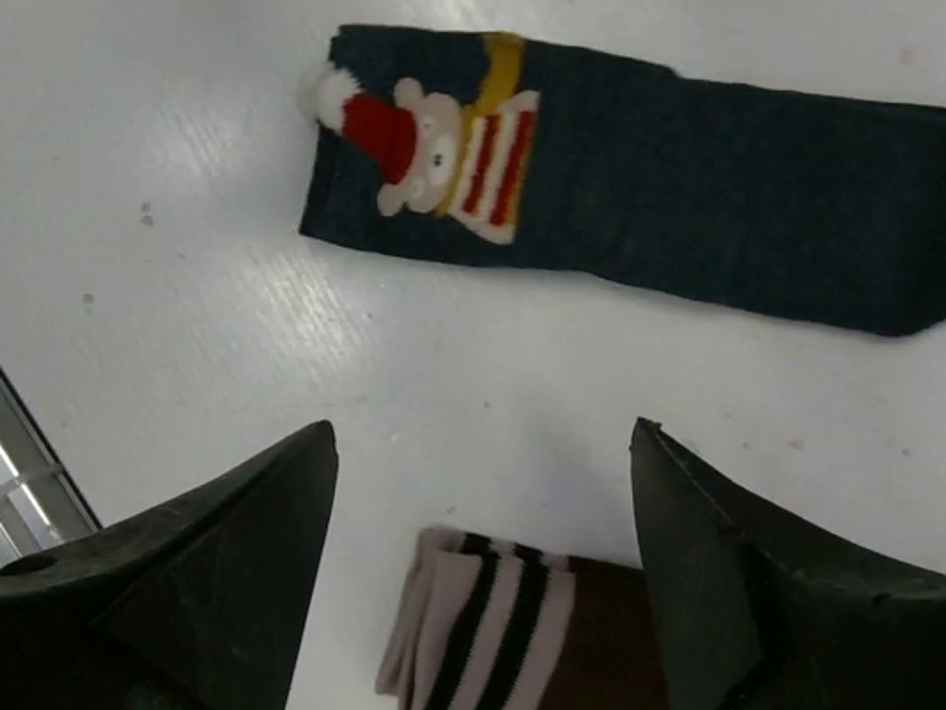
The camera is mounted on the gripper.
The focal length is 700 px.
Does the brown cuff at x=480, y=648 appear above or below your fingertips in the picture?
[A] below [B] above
A

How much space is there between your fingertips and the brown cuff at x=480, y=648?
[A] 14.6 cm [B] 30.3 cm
A

